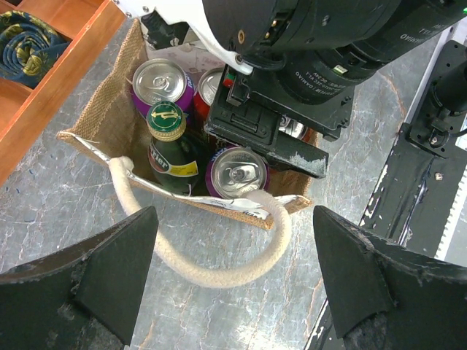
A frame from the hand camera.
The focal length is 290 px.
side offset from the gripper to the green bottle (mm) = left: 50
the purple can at (159,79) lateral displacement from the jaws (mm) = left: 75
the purple can at (159,79) forward distance from tips along the approach axis (mm) = 177
the green bottle forward offset from the jaw tips along the approach axis (mm) = 97
